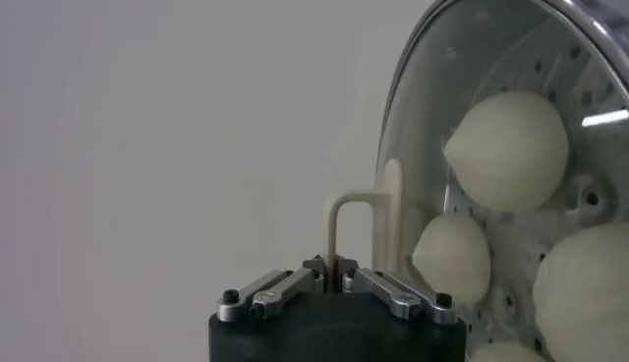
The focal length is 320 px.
<question>Does the gap between the lens and the spot at pixel (358, 112) exceed 90 centimeters? (yes/no)</question>
<answer>No.</answer>
<question>Straight-line distance, the spot at pixel (192, 327) to the spot at pixel (330, 115) (cm)?</question>
<answer>~40.5 centimeters.</answer>
<question>camera to the spot at pixel (32, 114) distance pls
[cm]</question>
<answer>~47.6 centimeters.</answer>
